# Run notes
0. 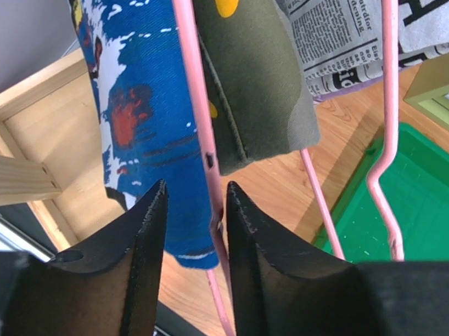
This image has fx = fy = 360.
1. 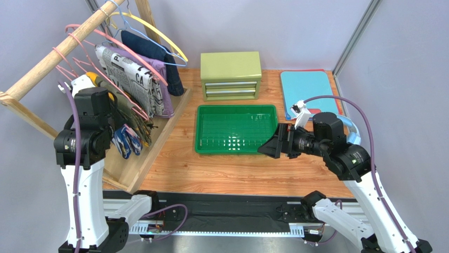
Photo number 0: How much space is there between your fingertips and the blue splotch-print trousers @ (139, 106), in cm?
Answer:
5.0 centimetres
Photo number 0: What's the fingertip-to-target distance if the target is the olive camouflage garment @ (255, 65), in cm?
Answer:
7.6 centimetres
